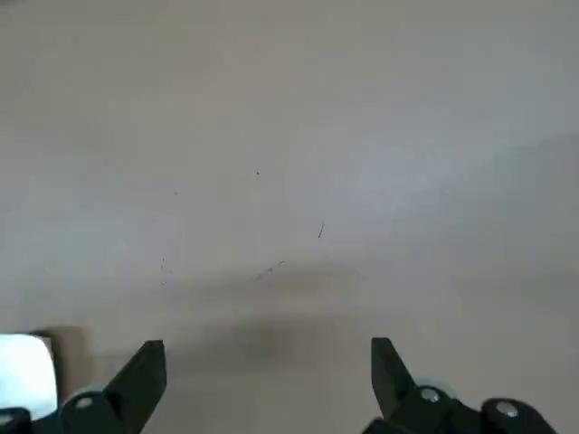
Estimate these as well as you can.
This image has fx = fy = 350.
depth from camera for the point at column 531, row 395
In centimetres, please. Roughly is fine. ~36 cm.
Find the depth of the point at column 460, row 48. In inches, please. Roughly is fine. ~15 in.
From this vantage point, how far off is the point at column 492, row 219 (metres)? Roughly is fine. ~0.37 m.
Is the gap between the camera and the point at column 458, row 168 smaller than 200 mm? No.
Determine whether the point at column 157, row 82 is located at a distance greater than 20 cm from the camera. Yes.
